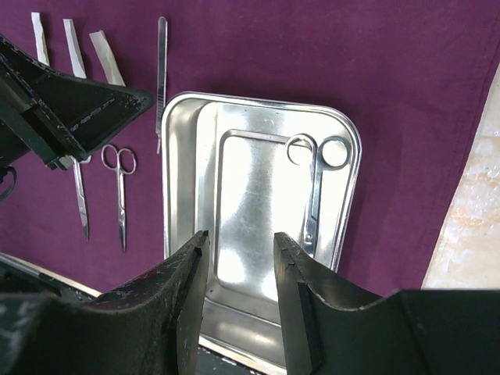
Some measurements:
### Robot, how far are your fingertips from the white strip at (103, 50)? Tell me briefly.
Something like 25.6 cm.

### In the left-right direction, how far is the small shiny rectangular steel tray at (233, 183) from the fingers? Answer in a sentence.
I'd say 1.2 cm to the left.

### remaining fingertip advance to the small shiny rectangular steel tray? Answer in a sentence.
I'd say 11.4 cm.

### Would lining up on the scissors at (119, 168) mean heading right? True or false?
False

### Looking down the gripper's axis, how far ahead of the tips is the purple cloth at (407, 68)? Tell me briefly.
Estimated 12.0 cm.

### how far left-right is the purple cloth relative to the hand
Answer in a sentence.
It's 11.4 cm to the right.

